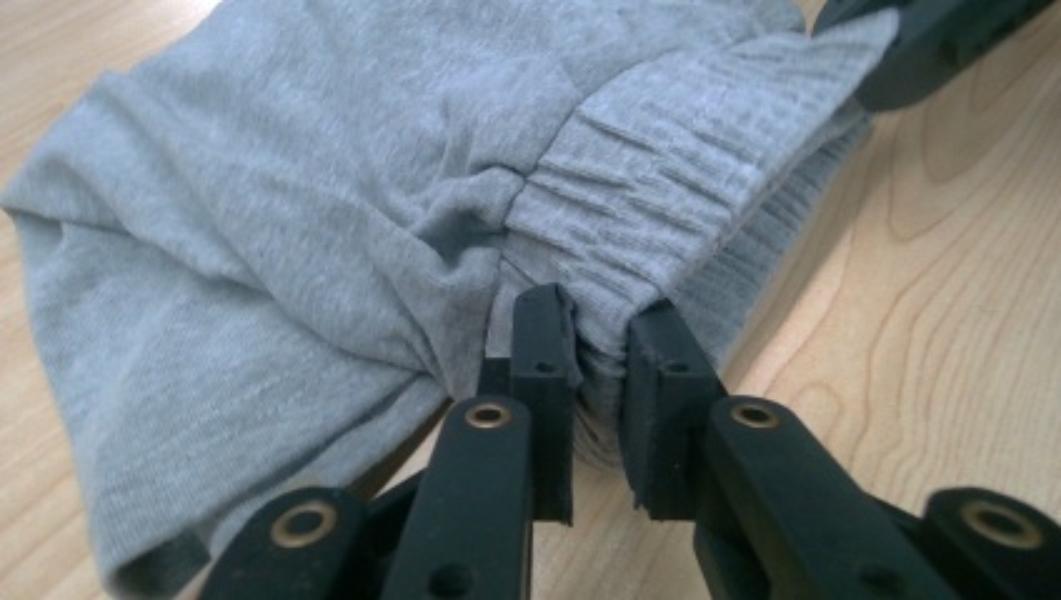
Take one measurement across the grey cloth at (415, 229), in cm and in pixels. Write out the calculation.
Physical size ≈ 19.5 cm
Endpoints: (41, 347), (852, 92)
Size in pixels = sqrt((852 - 41)^2 + (347 - 92)^2) = 850 px
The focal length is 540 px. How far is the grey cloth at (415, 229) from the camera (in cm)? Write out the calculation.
Distance from the camera = focal length * physical size / size in pixels = 540 * 19.5 / 850 = 12.4 cm
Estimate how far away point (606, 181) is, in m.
0.093
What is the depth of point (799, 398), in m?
0.125
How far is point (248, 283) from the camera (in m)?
0.114
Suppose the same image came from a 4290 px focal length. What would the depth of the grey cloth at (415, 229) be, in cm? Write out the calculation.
Distance from the camera = focal length * physical size / size in pixels = 4290 * 19.5 / 850 = 98.4 cm
